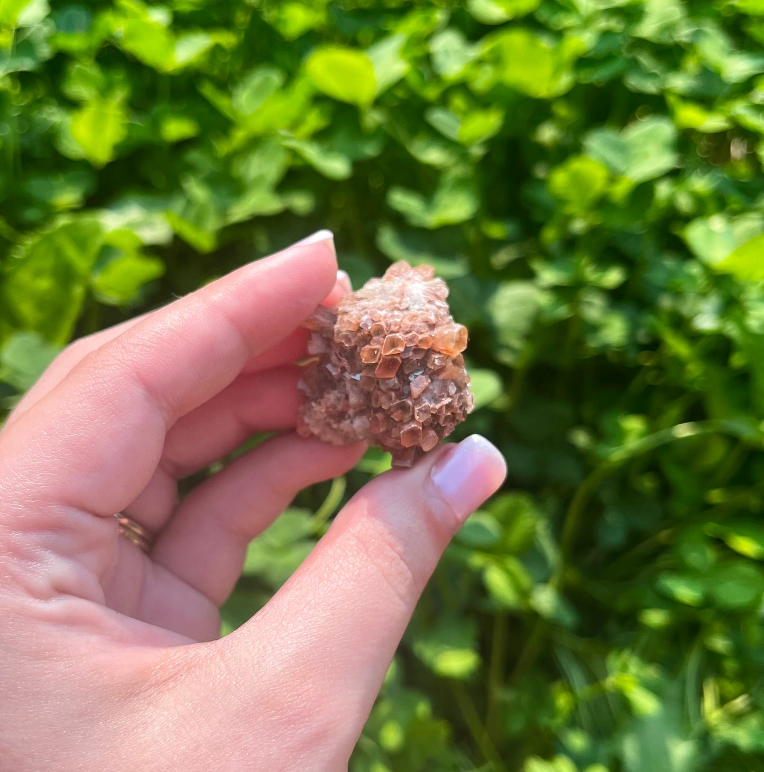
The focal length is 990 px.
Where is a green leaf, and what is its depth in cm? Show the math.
Pixel: (528, 63)
Opposite edges: (482, 57), (571, 70)
Size in pixels = √((571 − 482)² + (70 − 57)²) = 90 px
True size ≈ 4.8 cm
Distance = focal length × true size ÷ size in pixels = 990 × 4.8 ÷ 90 = 52.8 cm
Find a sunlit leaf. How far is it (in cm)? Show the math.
Pixel: (343, 74)
Opposite edges: (308, 57), (376, 91)
Size in pixels = √((376 − 308)² + (91 − 57)²) = 76 px
True size ≈ 4.0 cm
Distance = focal length × true size ÷ size in pixels = 990 × 4.0 ÷ 76 = 52.1 cm
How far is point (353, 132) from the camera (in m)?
0.552
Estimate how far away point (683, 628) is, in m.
0.568
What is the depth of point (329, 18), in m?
0.584
